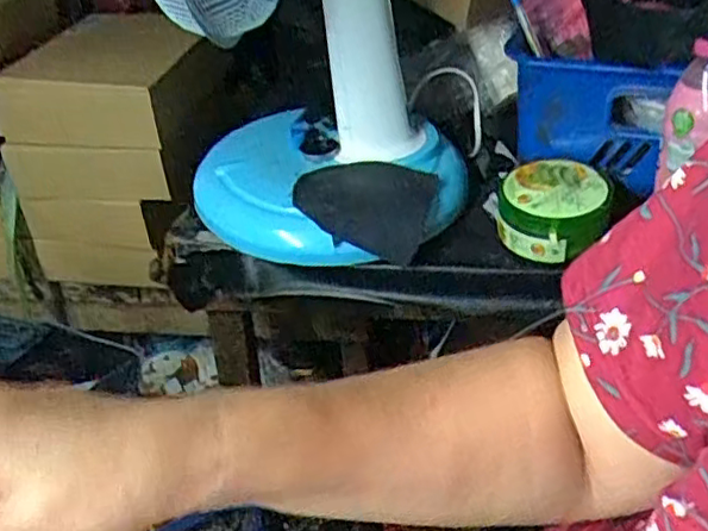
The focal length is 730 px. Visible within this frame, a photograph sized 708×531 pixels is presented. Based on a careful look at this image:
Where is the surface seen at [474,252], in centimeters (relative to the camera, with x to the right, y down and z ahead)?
(11.9, -1.2, 71.9)

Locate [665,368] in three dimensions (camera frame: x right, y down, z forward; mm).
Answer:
(119, 39, 280)

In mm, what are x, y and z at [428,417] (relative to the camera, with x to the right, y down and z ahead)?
(33, 66, 317)

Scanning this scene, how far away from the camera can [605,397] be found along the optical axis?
0.311 m

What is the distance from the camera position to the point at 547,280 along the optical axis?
27.12 inches

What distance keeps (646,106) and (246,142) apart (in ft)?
1.357

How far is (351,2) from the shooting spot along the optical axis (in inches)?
28.70

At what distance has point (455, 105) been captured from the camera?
912 millimetres

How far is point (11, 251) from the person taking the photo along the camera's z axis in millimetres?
1014

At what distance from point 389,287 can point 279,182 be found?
0.157m

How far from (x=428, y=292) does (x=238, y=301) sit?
205 mm

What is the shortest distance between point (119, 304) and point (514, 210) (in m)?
0.633

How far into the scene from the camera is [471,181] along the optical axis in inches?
31.07

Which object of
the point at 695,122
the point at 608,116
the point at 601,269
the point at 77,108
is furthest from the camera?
the point at 77,108

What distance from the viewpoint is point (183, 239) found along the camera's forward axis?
770mm

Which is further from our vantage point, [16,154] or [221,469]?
[16,154]

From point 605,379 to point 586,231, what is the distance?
1.257 ft

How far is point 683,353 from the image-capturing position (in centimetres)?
27.1

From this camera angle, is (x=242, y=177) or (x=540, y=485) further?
(x=242, y=177)

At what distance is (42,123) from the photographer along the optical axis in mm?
886

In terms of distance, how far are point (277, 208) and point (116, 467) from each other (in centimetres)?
49.2

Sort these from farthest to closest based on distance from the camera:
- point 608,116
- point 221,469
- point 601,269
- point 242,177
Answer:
point 242,177
point 608,116
point 601,269
point 221,469
